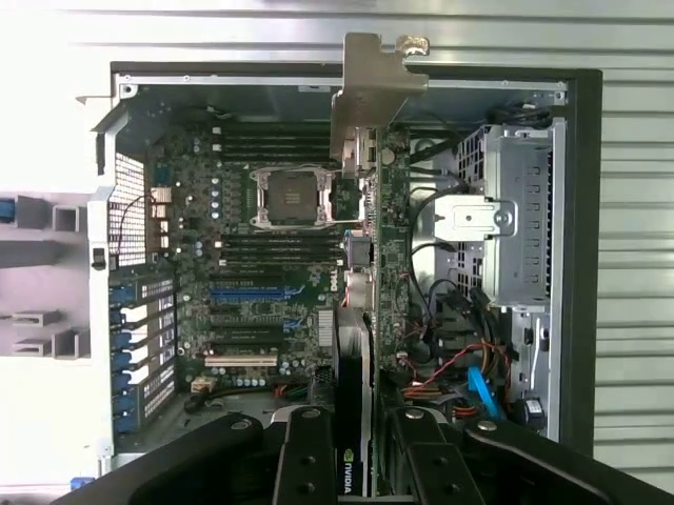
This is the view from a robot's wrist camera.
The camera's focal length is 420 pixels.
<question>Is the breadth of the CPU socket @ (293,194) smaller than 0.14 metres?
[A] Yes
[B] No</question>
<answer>A</answer>
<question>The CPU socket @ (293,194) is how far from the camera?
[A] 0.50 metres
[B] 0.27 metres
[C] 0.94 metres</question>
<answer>A</answer>
